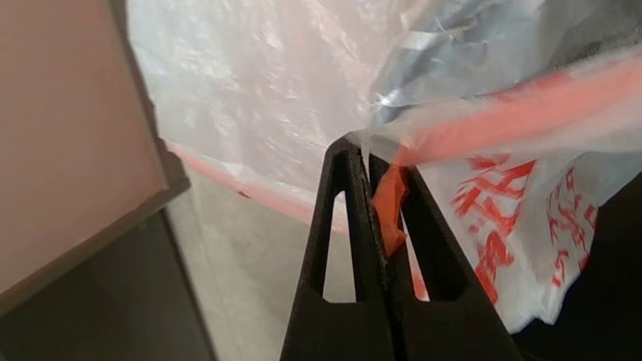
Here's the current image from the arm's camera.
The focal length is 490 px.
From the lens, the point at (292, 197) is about 60.9cm away.
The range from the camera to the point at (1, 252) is 55.5cm.
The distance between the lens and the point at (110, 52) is 63.7cm.
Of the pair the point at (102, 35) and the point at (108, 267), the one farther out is the point at (108, 267).
